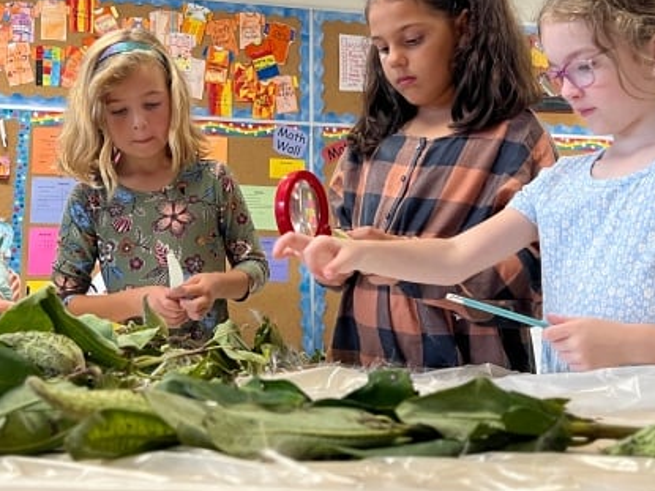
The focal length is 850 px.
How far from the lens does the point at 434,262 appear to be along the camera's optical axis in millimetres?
1042

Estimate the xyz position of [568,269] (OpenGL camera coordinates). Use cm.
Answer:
(30, -3, -108)

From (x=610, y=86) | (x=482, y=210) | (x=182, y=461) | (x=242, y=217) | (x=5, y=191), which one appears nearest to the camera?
(x=182, y=461)

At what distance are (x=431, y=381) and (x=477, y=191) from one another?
0.49 meters

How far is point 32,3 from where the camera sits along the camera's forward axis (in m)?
2.80

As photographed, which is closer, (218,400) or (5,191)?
(218,400)

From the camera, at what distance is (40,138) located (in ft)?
9.12

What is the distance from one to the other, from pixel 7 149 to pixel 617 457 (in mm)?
2694

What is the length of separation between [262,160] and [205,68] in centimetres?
37

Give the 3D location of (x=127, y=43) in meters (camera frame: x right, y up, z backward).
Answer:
(-0.35, 0.36, -1.50)

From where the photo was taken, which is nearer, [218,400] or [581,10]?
[218,400]

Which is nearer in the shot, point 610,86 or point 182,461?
point 182,461

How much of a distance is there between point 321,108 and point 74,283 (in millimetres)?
1759

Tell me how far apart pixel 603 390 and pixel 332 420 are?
341mm

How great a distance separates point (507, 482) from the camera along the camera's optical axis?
30 centimetres

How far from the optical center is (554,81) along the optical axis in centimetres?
104

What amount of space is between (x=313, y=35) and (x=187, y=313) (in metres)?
2.10

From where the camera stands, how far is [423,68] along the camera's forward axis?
4.11 feet

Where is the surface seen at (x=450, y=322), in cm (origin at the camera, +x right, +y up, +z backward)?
(17, -11, -119)

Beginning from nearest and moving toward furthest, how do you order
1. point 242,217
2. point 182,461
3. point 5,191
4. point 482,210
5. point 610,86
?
1. point 182,461
2. point 610,86
3. point 482,210
4. point 242,217
5. point 5,191

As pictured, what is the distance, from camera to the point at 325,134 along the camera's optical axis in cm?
305

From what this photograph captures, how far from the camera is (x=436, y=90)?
1.28m

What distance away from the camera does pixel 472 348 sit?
3.88 ft
